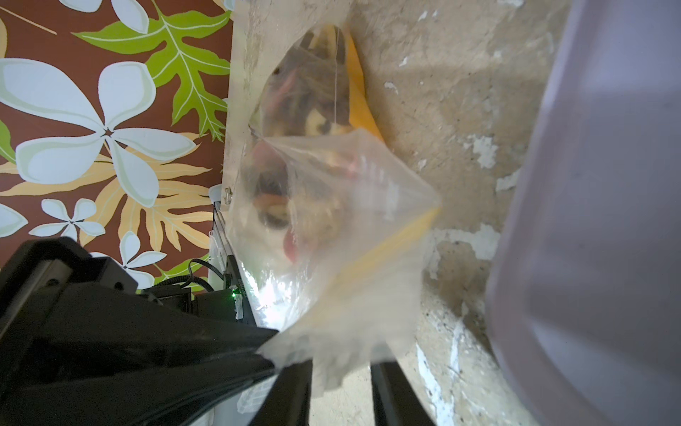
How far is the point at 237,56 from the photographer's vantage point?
411mm

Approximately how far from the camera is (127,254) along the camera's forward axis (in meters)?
0.531

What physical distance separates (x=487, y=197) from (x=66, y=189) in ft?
2.152

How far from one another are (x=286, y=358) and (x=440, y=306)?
0.240ft

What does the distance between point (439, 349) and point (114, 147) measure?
0.611m

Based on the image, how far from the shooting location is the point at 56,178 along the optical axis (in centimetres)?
42.5

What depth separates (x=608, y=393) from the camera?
0.225 ft

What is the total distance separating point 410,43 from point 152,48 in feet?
1.726

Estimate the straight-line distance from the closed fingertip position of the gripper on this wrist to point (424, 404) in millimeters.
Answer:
65

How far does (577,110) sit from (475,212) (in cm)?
4.3

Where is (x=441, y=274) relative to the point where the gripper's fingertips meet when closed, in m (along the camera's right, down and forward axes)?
(0.048, -0.023, 0.019)

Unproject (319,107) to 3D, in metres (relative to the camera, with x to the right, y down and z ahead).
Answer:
(-0.011, -0.056, 0.136)

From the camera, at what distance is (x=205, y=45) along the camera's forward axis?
0.476m

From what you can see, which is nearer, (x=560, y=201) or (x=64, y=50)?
(x=560, y=201)

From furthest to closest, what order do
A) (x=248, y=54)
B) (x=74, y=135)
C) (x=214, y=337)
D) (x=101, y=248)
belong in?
(x=101, y=248)
(x=74, y=135)
(x=248, y=54)
(x=214, y=337)

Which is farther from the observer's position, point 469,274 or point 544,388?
point 469,274

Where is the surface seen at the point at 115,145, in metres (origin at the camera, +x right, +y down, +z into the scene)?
(-0.426, -0.119, 0.454)

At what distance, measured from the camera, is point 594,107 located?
71 millimetres

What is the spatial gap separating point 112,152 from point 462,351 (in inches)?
24.48

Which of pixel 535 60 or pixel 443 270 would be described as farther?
pixel 443 270

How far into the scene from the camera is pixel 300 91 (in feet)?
0.466

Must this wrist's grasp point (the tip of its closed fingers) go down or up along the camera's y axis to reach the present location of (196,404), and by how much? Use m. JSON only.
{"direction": "down", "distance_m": 0.019}

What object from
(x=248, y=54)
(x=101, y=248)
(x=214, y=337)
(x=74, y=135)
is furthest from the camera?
(x=101, y=248)

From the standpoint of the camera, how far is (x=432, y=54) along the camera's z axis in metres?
0.116

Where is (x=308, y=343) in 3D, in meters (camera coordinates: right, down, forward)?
(-0.012, 0.049, 0.095)

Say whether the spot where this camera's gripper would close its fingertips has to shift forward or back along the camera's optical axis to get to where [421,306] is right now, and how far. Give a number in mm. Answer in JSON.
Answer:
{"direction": "forward", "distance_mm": 27}

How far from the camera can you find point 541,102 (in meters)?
0.083
